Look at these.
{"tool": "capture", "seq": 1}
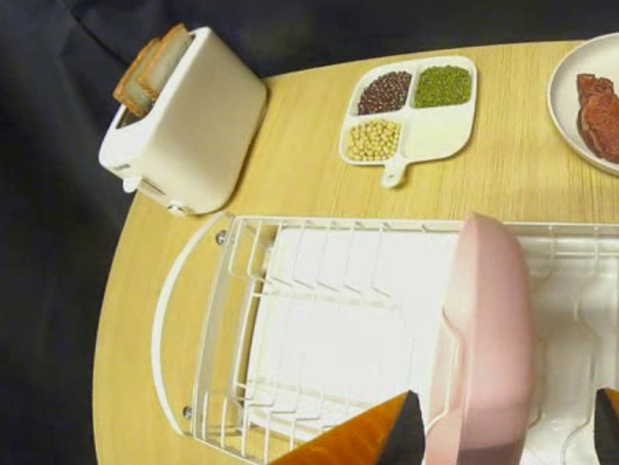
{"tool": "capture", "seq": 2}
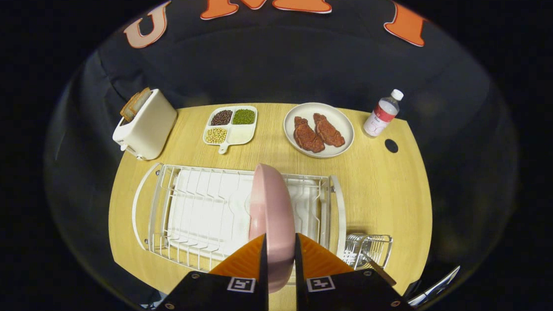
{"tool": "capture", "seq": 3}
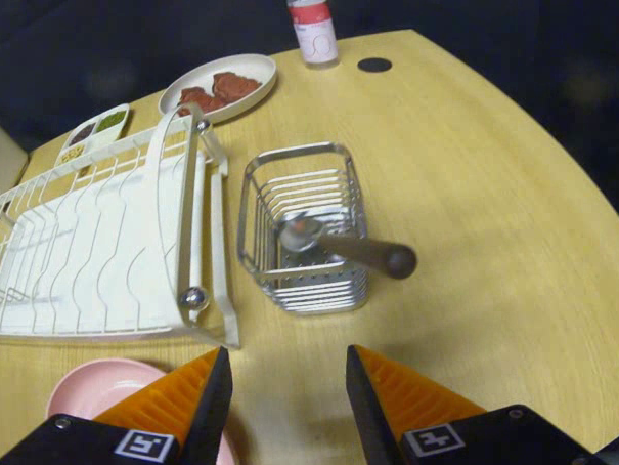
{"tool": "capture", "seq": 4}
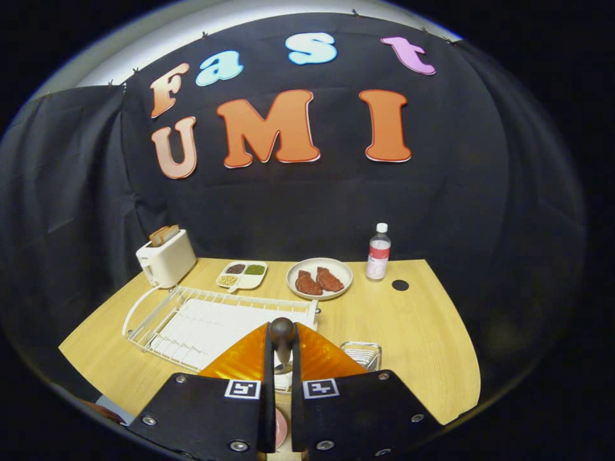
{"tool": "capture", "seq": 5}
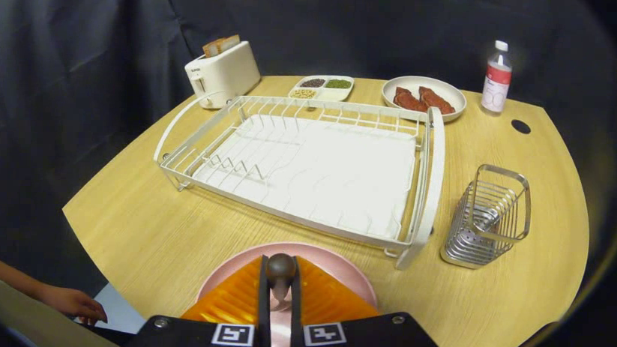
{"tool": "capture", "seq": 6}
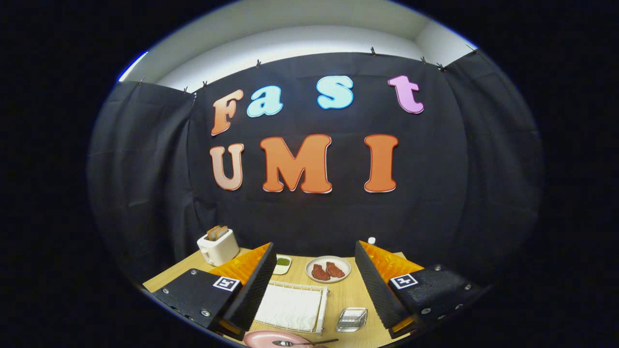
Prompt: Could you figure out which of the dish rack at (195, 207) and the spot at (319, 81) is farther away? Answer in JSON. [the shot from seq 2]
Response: {"estimate": "spot at (319, 81)"}

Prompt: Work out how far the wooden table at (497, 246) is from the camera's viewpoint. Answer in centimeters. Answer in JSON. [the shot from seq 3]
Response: {"estimate_cm": 23.9}

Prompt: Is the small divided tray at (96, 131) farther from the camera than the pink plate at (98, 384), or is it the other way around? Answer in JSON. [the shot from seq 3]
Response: {"estimate": "small divided tray"}

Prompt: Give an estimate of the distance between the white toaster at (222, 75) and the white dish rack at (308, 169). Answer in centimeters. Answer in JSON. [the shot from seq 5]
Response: {"estimate_cm": 36.7}

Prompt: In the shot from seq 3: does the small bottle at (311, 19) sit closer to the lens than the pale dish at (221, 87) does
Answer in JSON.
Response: {"estimate": true}

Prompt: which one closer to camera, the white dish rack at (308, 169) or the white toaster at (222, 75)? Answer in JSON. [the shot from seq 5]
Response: {"estimate": "white dish rack"}

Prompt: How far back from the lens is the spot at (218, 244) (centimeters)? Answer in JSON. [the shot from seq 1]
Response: {"estimate_cm": 54.3}

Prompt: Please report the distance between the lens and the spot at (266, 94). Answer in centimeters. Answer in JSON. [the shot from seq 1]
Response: {"estimate_cm": 62.6}

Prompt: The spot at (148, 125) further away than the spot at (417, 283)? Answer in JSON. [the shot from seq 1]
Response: {"estimate": true}

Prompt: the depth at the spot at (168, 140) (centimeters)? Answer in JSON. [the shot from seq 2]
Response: {"estimate_cm": 44.6}

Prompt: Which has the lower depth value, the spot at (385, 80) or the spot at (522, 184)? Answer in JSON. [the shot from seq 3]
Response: {"estimate": "spot at (522, 184)"}

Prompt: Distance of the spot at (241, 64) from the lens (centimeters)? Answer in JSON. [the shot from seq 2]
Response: {"estimate_cm": 42.5}

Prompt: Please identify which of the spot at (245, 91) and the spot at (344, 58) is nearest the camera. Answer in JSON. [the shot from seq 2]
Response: {"estimate": "spot at (344, 58)"}

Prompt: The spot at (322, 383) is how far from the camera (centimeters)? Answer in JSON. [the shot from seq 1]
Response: {"estimate_cm": 39.8}

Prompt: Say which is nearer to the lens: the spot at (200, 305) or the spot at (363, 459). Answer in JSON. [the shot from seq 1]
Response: {"estimate": "spot at (363, 459)"}

